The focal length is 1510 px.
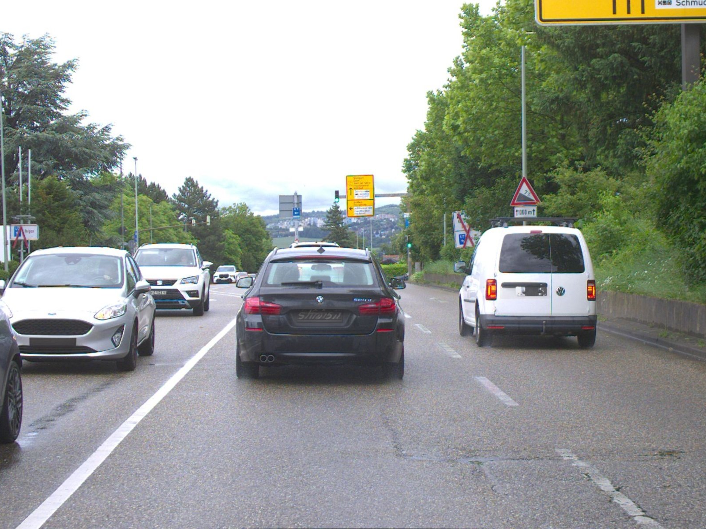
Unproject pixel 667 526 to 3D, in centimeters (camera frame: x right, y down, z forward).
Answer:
(165, 137, 796)

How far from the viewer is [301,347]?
15335 millimetres

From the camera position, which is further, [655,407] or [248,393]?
[248,393]

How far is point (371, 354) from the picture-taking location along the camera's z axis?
50.0 feet

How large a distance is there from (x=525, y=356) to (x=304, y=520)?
11.7 meters

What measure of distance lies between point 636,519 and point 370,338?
720cm

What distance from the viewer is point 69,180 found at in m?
79.6

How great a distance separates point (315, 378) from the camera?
16088mm

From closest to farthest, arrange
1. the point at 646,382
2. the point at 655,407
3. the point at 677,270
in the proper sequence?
the point at 655,407 < the point at 646,382 < the point at 677,270

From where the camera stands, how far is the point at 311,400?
45.5 ft

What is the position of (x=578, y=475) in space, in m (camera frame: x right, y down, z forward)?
(1.46, 1.35, 9.76)

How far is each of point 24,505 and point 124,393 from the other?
20.0 ft

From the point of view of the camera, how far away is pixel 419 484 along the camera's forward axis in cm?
936

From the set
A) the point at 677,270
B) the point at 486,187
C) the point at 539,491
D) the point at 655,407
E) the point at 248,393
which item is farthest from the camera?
the point at 486,187

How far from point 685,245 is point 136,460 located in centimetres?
1801

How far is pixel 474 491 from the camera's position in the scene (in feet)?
30.1

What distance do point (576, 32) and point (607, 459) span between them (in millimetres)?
18244

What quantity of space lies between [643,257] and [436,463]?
22763 millimetres

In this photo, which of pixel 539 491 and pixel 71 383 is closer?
pixel 539 491

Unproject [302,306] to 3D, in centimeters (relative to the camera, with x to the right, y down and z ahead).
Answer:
(-52, 42, 1534)

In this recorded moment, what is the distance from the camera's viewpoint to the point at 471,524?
314 inches

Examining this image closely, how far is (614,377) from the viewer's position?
16566 mm
